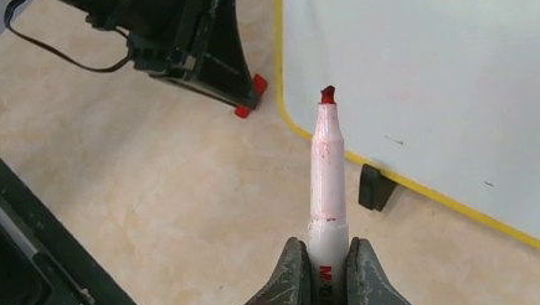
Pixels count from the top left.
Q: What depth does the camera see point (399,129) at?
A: around 13.3 in
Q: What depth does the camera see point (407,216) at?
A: around 14.4 in
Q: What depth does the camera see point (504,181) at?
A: around 11.6 in
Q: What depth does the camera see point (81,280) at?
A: around 18.9 in
